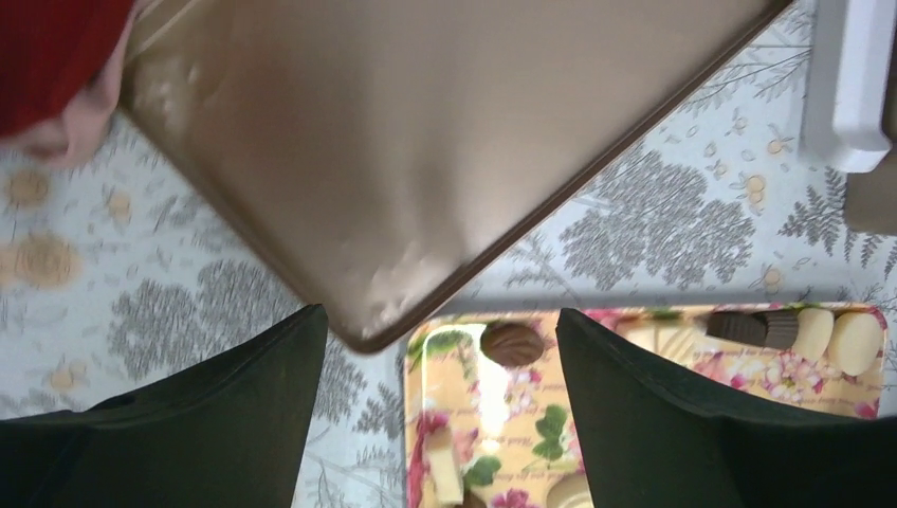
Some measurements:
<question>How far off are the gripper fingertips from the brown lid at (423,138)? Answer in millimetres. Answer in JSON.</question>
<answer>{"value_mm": 131}</answer>
